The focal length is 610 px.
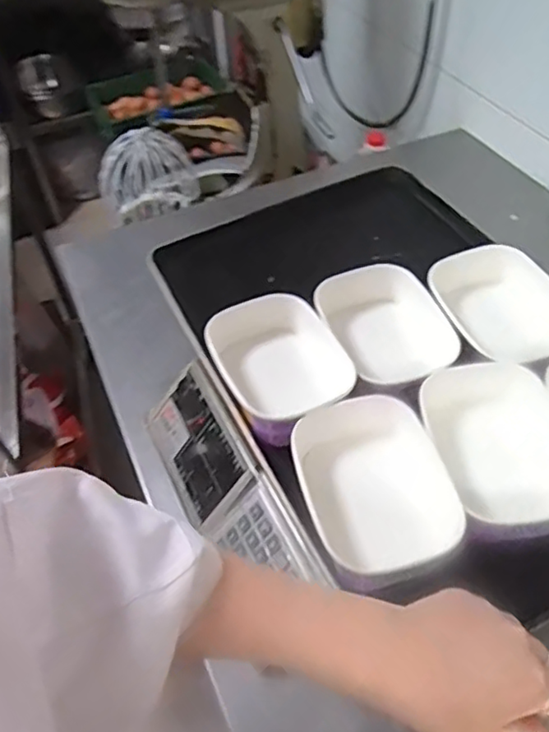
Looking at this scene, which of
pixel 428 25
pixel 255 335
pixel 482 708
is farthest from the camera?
pixel 428 25

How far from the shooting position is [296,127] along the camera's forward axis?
1483 mm

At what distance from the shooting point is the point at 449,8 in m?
1.225

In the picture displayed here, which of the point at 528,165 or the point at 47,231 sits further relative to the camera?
the point at 47,231

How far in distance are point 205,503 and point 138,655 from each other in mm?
349

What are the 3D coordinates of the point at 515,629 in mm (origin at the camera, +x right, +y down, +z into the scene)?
(139, 152, 351)

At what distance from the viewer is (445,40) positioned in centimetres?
127.2

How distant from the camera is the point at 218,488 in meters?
0.659

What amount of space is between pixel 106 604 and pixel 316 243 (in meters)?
0.682

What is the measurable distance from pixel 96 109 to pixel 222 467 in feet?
6.116

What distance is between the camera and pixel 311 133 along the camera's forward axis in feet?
4.982

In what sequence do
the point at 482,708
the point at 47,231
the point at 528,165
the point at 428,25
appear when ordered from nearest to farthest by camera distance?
the point at 482,708 → the point at 428,25 → the point at 528,165 → the point at 47,231

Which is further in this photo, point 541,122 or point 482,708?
point 541,122

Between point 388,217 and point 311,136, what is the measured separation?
711mm

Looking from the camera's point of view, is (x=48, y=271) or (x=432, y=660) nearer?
(x=432, y=660)

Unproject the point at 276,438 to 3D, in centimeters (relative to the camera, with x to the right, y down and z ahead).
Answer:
(0.2, 7.2, 60.6)

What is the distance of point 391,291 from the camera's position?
72.8 cm

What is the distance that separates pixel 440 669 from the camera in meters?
0.328

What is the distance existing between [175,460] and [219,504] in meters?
0.091

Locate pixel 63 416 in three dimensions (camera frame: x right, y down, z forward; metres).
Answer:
(-0.508, 0.122, 1.475)

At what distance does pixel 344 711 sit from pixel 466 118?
4.105 ft

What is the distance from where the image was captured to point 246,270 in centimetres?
88.0

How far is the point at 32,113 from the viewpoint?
83.38 inches
